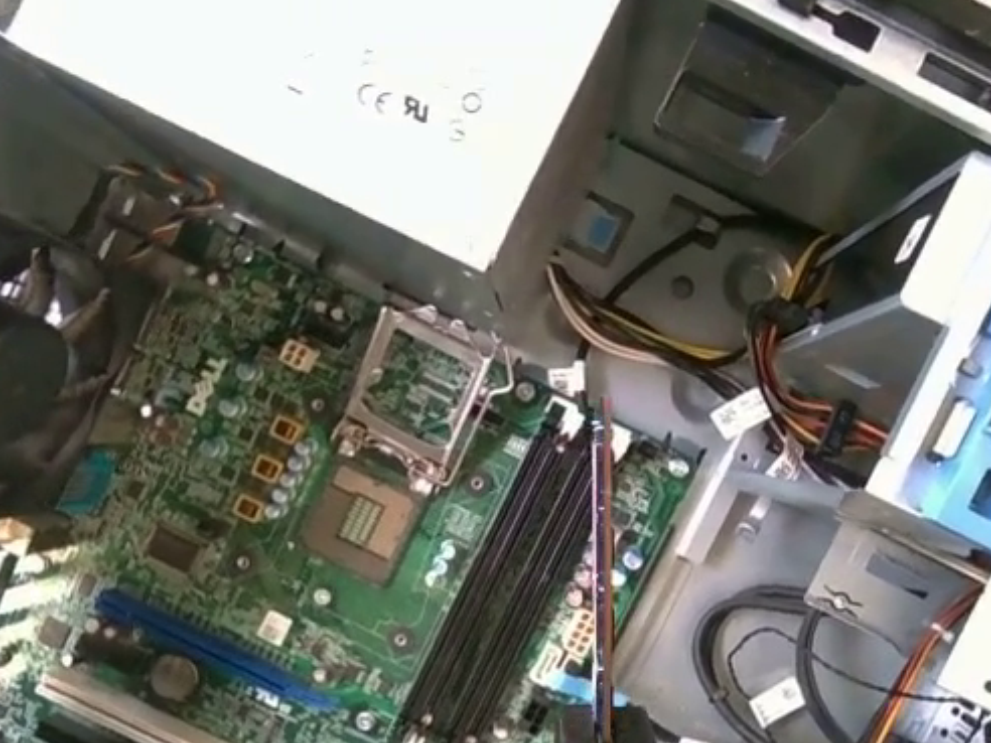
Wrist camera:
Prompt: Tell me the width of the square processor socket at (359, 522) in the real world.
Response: Approx. 4.1 cm

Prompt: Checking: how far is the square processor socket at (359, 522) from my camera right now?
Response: Approx. 33.8 cm

